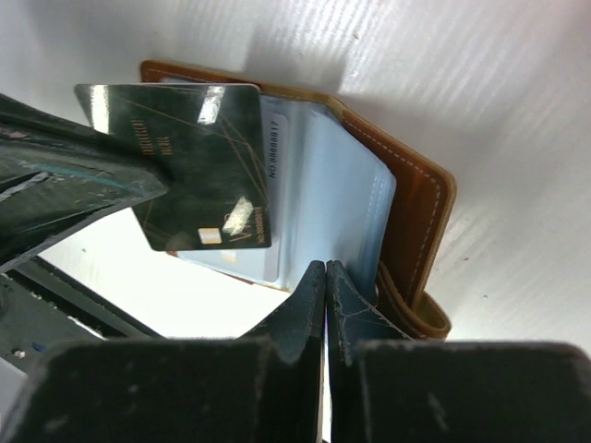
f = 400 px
I'd like to know how much farther pixel (185, 298) is than pixel (418, 269) from where the camera is. (Unit: mm) No need to be exact.
117 millimeters
Calculate the distance from pixel (418, 269) to pixel (515, 238). (Unit: mm) No need to be exact.
50 millimeters
Quick one: depth of pixel (113, 240) in mm? No need to be exact.
250 millimeters
For this image, determine the depth of pixel (391, 85). (Unit: mm) No need to be exact.
145 millimeters
In this picture, how far from the camera is pixel (355, 262) in mm? No need to be exact.
132 millimeters
How far is pixel (370, 107) from where the picture was taken in mm? No need to be exact.
151 millimeters
Guess how far pixel (515, 238) is from the lens. (Unit: mm) No need to be exact.
152 millimeters
I'd like to know the distance between pixel (391, 85) and pixel (185, 298). (Unit: mm) No need to be exact.
177 millimeters
